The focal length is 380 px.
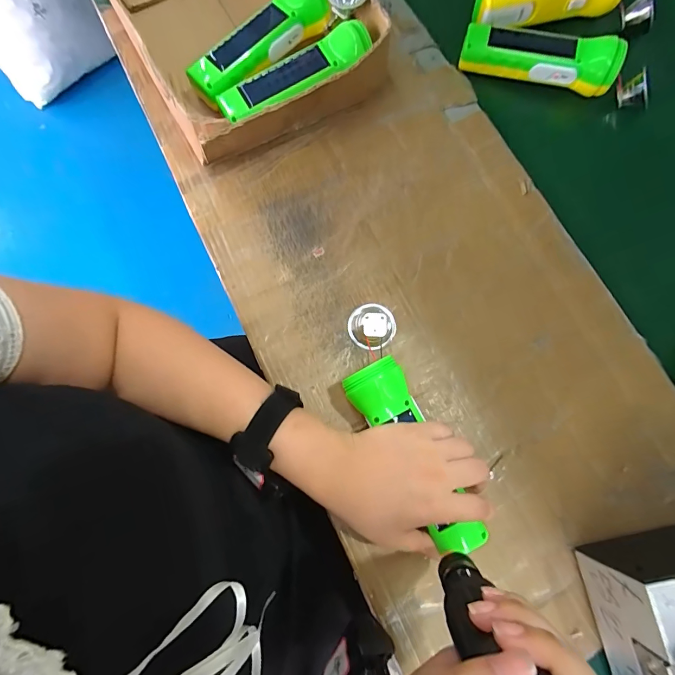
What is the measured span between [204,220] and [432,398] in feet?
0.941

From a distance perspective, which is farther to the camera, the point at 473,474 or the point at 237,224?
the point at 237,224

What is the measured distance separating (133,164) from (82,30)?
407mm

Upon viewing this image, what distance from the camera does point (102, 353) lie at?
11.59 inches

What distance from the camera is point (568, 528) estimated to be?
0.325 meters

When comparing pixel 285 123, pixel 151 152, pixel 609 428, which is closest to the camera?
pixel 609 428

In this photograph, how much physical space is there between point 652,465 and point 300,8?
0.554 m

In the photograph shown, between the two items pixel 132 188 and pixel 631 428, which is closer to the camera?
pixel 631 428

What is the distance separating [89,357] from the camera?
0.288 metres

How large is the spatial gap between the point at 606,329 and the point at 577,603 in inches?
9.45

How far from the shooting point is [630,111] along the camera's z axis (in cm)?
44.4

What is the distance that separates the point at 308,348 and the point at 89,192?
5.255 ft

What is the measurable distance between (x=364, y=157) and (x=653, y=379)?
359 mm

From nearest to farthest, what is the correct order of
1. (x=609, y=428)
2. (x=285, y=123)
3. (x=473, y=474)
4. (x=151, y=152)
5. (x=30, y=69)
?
1. (x=473, y=474)
2. (x=609, y=428)
3. (x=285, y=123)
4. (x=30, y=69)
5. (x=151, y=152)

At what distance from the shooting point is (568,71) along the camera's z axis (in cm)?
41.3

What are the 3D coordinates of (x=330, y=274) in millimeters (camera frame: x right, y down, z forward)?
(-7, -62, 378)

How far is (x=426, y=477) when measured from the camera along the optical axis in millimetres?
273

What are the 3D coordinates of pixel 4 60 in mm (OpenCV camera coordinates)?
(-987, -821, 1128)

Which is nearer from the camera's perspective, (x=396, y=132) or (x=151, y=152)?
(x=396, y=132)

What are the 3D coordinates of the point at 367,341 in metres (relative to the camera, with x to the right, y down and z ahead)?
(0.029, 0.003, 0.361)

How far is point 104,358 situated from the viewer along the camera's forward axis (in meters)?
0.295

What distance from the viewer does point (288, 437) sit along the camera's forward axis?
28.1cm

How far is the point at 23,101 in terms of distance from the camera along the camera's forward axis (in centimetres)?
125.4
